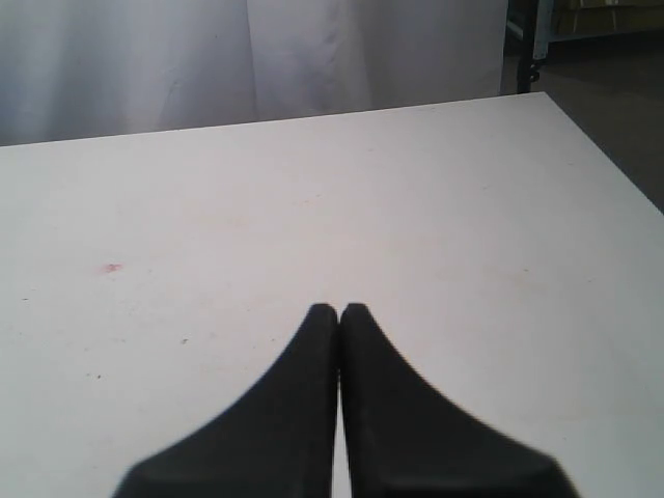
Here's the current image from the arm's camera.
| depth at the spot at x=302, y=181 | 53.9 centimeters |
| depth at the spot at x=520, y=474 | 5.2 centimeters |
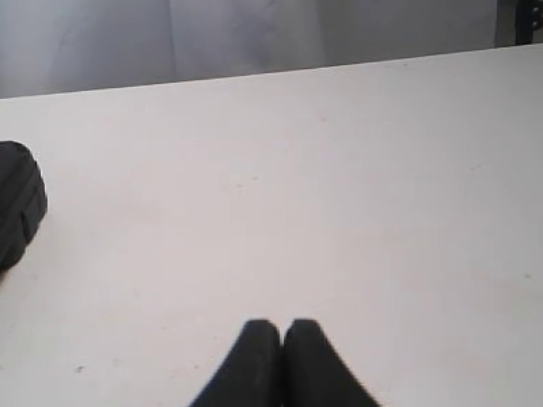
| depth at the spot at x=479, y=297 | 38.1 centimeters |
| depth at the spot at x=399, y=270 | 40.6 centimeters |
